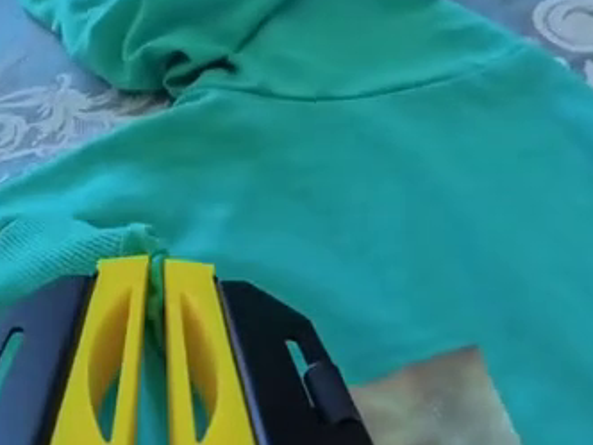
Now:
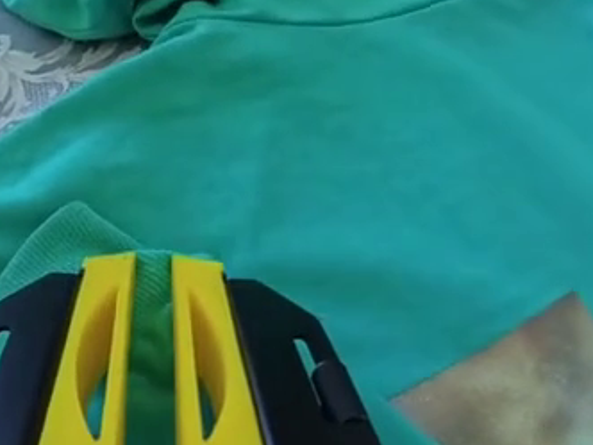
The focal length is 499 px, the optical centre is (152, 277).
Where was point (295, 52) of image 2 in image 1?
[283, 122]
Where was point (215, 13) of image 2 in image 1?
[225, 83]
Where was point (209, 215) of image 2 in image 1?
[192, 244]
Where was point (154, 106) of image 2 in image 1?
[164, 155]
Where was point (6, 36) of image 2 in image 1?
[68, 75]
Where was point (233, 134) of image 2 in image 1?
[218, 185]
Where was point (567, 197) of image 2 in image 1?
[488, 265]
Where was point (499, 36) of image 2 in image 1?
[466, 120]
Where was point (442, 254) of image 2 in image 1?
[360, 298]
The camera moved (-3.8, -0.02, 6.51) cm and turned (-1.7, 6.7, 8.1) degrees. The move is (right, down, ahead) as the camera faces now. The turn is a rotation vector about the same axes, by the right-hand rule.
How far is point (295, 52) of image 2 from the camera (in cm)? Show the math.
In image 1: (283, 122)
Lens distortion: too large to triangulate
Depth by eye ≈ 21.7 cm
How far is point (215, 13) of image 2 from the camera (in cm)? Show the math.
In image 1: (225, 83)
Lens distortion: too large to triangulate
Depth by eye ≈ 22.7 cm
